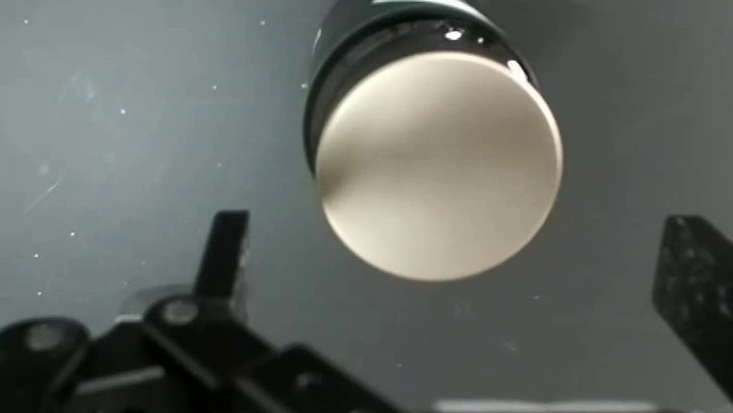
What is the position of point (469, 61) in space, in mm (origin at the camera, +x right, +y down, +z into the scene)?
(22, -31, 160)

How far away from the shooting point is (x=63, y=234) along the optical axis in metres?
0.30

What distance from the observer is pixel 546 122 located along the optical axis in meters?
0.17

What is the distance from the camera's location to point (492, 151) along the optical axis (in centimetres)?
16.7

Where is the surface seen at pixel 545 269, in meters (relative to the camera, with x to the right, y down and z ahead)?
(0.072, 0.026, 0.317)

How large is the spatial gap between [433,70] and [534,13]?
130 millimetres

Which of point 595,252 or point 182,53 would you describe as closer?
point 182,53

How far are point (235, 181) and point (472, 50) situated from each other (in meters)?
0.15

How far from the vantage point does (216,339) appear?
0.11 metres

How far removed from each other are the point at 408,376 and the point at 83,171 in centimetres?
16.2

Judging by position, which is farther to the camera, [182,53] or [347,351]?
[347,351]

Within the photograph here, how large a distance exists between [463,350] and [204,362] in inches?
9.46

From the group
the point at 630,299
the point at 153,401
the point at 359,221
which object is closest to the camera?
the point at 153,401

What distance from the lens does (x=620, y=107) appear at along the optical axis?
290 mm

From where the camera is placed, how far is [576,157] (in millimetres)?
298

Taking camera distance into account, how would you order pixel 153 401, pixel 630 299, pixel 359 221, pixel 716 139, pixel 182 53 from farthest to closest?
pixel 630 299 → pixel 716 139 → pixel 182 53 → pixel 359 221 → pixel 153 401

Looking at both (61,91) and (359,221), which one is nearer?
(359,221)

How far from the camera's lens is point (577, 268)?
1.040ft

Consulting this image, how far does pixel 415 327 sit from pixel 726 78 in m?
0.15

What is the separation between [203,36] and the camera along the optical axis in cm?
27.3

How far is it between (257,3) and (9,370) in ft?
0.64

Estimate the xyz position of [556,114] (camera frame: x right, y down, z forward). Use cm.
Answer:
(7.2, -3.5, 29.1)

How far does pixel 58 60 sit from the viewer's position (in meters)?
0.27
